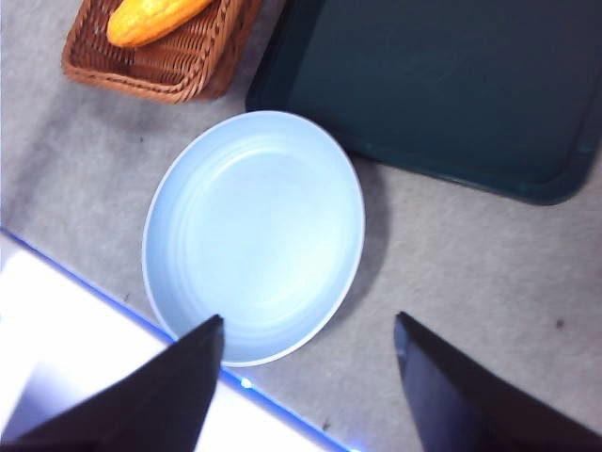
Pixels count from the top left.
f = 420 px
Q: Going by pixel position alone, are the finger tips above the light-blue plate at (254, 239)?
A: no
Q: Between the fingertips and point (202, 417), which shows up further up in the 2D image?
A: the fingertips
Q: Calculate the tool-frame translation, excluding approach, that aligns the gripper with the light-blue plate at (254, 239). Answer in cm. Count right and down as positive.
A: (-4.5, 6.5)
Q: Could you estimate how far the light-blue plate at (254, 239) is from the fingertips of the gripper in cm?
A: 23.0
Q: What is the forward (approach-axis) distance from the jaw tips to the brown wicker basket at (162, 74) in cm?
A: 33.9
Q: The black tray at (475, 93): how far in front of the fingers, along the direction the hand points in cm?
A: 20.1
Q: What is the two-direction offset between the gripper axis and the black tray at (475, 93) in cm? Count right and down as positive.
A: (11.4, -5.0)
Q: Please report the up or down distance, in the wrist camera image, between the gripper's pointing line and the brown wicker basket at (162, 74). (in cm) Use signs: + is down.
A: -5.8
